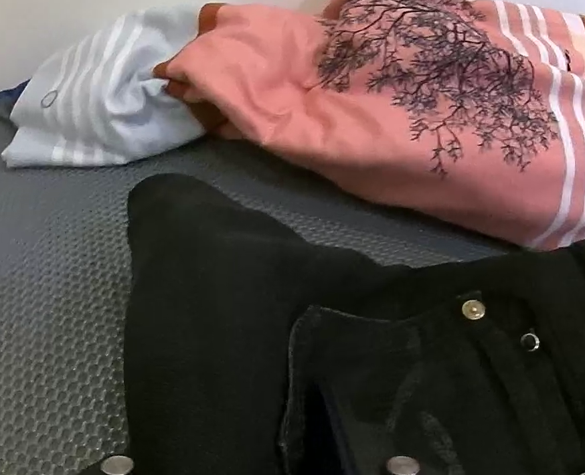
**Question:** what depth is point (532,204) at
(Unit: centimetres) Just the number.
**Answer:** 22.8

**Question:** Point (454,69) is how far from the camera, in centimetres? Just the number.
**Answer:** 23.4

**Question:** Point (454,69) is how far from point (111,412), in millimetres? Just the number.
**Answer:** 266

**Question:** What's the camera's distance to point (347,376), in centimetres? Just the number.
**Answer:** 13.5

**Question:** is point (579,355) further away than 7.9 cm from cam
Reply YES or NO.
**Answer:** YES

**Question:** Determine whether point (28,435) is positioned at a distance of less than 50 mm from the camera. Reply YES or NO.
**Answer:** NO

